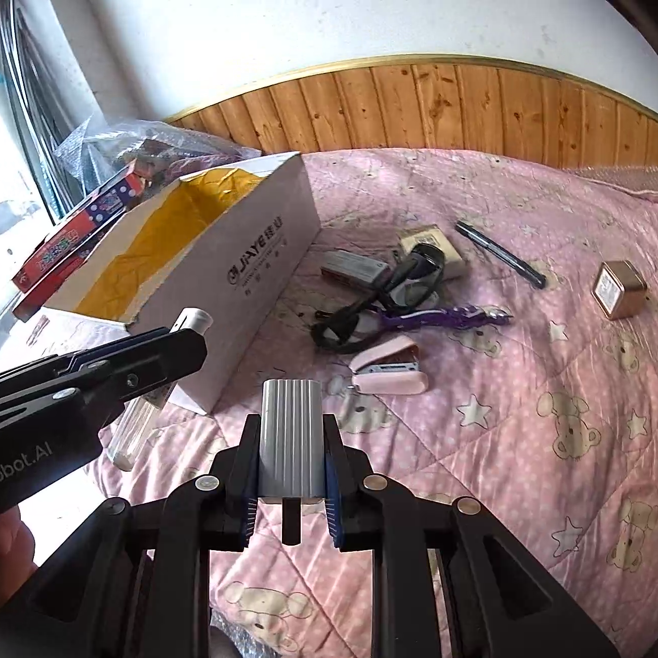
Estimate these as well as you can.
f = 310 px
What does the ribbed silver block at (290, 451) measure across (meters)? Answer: It's about 0.02m across.
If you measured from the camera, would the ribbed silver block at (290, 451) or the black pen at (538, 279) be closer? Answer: Going with the ribbed silver block.
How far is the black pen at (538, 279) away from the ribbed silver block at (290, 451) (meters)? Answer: Around 0.32m.
